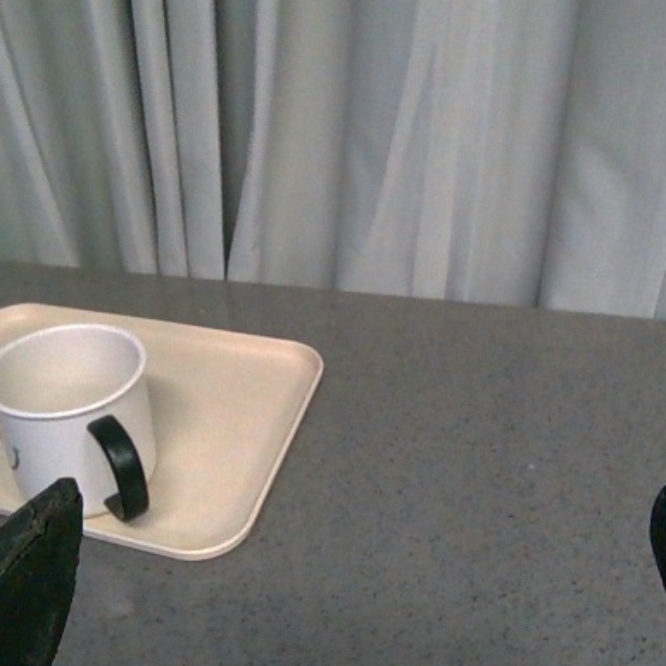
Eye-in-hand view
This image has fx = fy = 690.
right shift needed to reach the mug?
A) Yes
B) No
B)
How far does the camera sit from the mug?
A) 6cm
B) 12cm
C) 23cm
D) 45cm
D)
